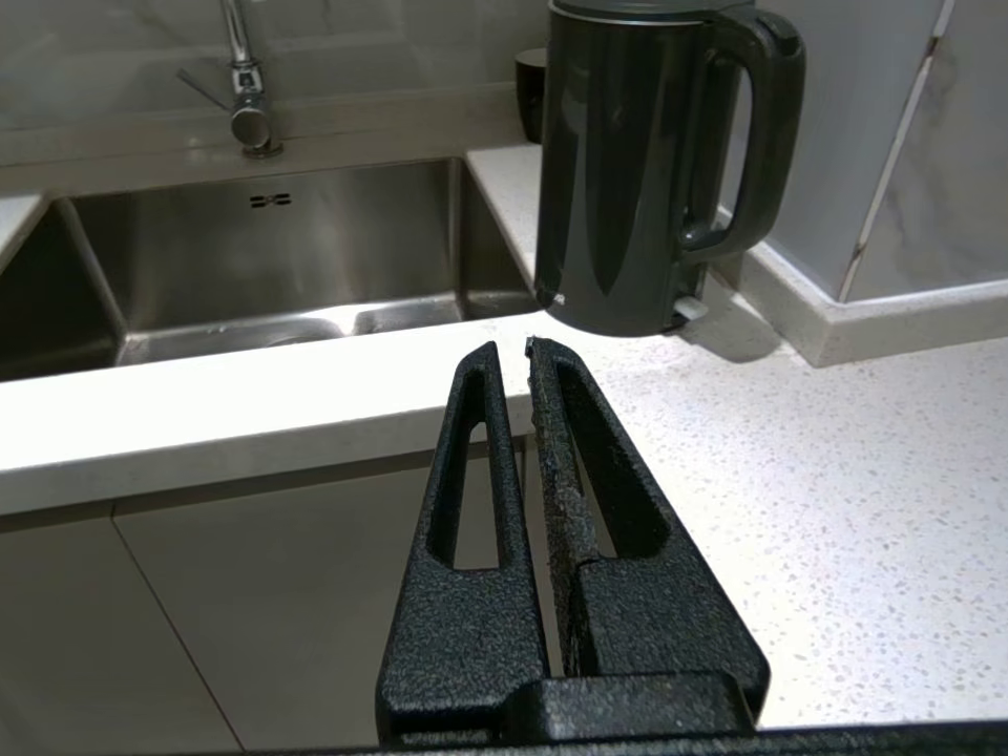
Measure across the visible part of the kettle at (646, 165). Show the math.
True size ≈ 16.5 cm
Edge pixels: (541, 160), (789, 174)
Apparent size = √((789 − 541)² + (174 − 160)²) = 248 px
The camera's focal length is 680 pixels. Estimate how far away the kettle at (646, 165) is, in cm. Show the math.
Distance = focal length × true size / apparent size = 680 × 16.5 / 248 = 45.2 cm
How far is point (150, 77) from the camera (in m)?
0.828
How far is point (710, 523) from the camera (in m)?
0.375
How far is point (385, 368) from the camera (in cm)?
49.5
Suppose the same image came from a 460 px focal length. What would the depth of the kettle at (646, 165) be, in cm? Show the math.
Distance = focal length × true size / apparent size = 460 × 16.5 / 248 = 30.6 cm
